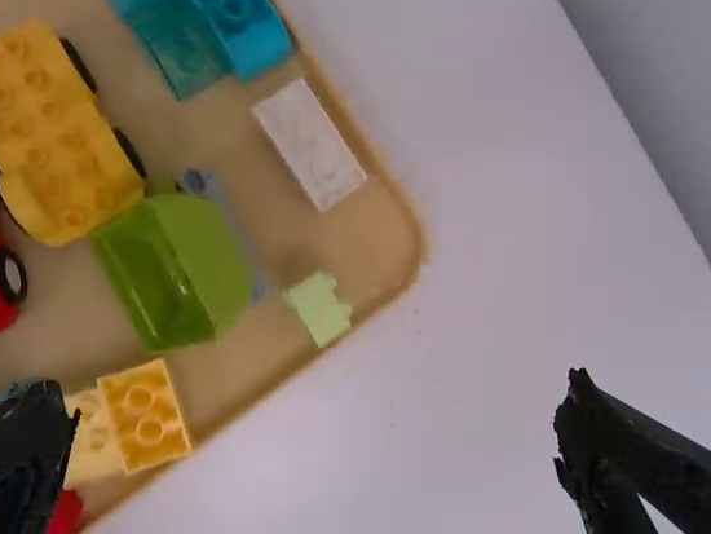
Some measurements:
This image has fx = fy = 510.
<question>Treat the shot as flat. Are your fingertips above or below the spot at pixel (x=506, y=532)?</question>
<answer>The fingertips appear above the spot at pixel (x=506, y=532) in the shot.</answer>
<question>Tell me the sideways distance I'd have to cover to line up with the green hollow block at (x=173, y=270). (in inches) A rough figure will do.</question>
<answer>Seen from the wrist camera, the green hollow block at (x=173, y=270) is offset from the fingertips by 2 in to the left.</answer>
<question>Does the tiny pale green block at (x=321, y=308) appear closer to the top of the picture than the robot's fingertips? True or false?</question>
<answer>True.</answer>
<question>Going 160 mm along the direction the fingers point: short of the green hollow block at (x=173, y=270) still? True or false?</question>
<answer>false</answer>
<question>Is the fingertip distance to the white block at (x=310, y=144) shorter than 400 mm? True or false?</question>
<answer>true</answer>
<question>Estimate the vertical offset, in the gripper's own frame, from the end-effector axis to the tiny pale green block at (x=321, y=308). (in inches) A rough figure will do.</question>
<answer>The up/down move of the end effector in its own frame that lines it up with the tiny pale green block at (x=321, y=308) is 3 in down.</answer>
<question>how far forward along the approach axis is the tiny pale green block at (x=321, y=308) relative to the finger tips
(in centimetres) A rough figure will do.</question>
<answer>The approach-axis offset between the TCP and the tiny pale green block at (x=321, y=308) is 14 cm.</answer>
